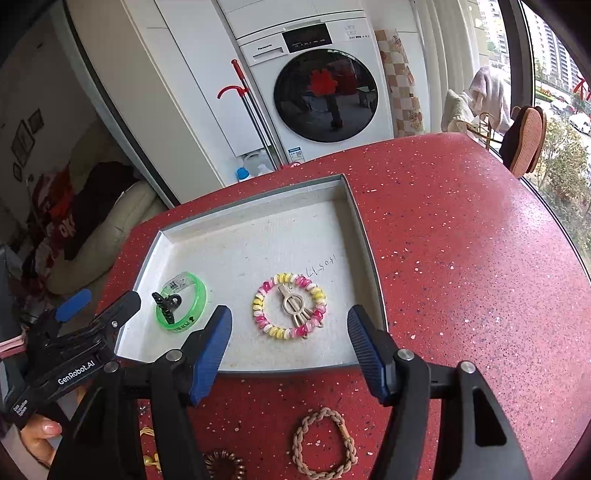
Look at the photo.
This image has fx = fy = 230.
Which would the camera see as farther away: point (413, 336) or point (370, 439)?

Point (413, 336)

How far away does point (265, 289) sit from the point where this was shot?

0.220 m

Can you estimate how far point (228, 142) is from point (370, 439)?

1.290 m

